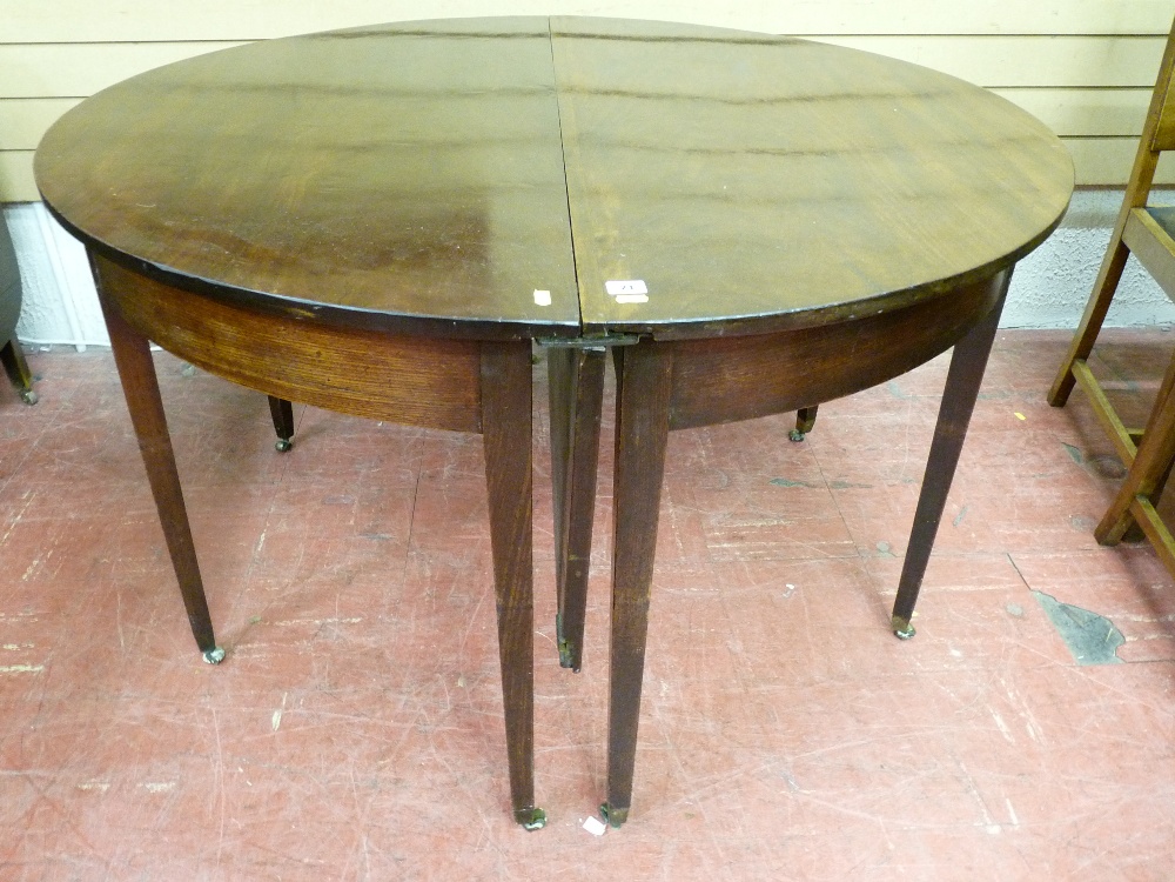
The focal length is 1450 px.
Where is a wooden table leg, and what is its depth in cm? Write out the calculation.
Location: (514, 556)
Edge pixels: (503, 345), (528, 828)
Span in pixels = sqrt((528 - 503)^2 + (828 - 345)^2) = 484 px
Real span: about 61.4 cm
Distance = focal length * real span / span in pixels = 1450 * 61.4 / 484 = 183.9 cm
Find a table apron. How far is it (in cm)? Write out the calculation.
Location: (307, 355)
Edge pixels: (102, 295), (479, 401)
Span in pixels = sqrt((479 - 102)^2 + (401 - 295)^2) = 392 px
Real span: about 47.4 cm
Distance = focal length * real span / span in pixels = 1450 * 47.4 / 392 = 175.3 cm
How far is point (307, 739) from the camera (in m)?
2.328
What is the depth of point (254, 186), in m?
1.890
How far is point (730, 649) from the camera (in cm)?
252.7
